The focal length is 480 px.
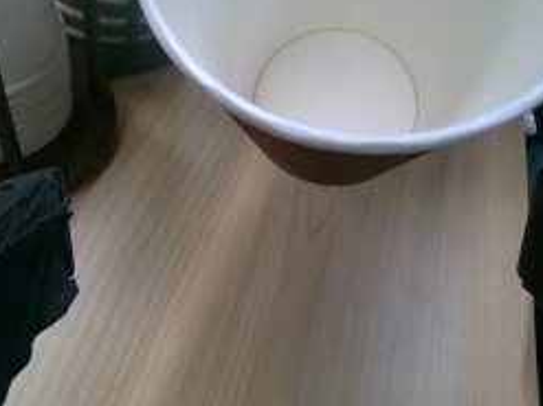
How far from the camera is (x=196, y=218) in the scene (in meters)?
0.238

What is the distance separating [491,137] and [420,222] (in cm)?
10.0

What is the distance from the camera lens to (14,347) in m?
0.073

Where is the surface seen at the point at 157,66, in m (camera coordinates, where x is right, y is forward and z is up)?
(-0.068, 0.277, 0.081)

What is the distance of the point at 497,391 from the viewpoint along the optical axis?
23.6 cm

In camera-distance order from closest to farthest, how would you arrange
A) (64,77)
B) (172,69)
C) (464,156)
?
(64,77) < (172,69) < (464,156)

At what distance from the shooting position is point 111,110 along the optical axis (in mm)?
241

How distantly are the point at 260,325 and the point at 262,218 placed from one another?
2.19 inches

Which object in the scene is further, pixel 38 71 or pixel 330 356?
pixel 330 356

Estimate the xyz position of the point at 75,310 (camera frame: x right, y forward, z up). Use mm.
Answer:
(-83, 200, -46)

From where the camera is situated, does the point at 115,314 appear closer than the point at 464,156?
Yes

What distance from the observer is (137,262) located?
8.58 inches

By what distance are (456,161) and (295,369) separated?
172 mm

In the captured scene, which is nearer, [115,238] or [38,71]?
[38,71]

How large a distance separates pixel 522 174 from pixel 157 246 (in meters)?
0.238

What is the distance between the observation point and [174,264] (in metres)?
0.223

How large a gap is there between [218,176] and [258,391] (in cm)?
10.8

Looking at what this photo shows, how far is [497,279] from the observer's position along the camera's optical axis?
0.882ft

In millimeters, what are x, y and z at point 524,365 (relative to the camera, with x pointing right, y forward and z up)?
(125, 247, -81)

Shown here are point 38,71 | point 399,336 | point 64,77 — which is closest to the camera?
point 38,71

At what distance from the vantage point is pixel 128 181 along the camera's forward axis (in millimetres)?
237

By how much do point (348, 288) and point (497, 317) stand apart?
0.083 m

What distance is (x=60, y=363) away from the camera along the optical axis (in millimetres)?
189
